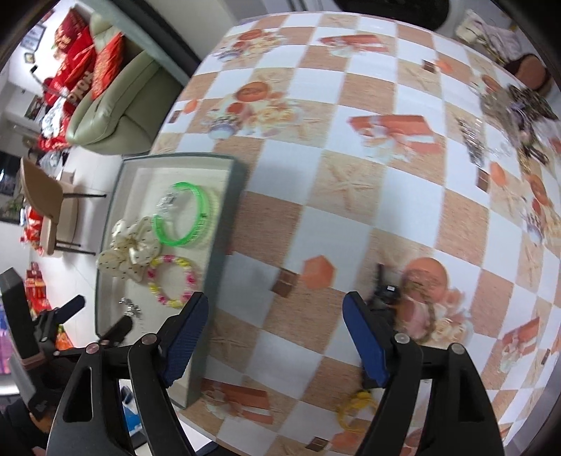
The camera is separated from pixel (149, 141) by 85.7cm.
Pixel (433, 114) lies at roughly 16.8cm from the camera.
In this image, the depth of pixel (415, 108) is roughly 17.6cm.
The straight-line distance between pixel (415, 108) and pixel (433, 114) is 2.5cm.
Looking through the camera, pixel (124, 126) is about 67.0cm away.
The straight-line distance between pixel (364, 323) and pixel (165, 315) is 23.8cm.
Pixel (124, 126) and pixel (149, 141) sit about 18.9cm from each other.
